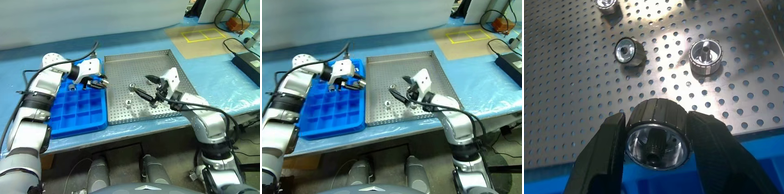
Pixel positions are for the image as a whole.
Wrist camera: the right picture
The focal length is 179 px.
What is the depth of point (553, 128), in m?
0.267
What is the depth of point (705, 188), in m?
0.081
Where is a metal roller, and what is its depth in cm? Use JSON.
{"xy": [657, 137], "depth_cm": 9.2}
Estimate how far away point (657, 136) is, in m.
0.092
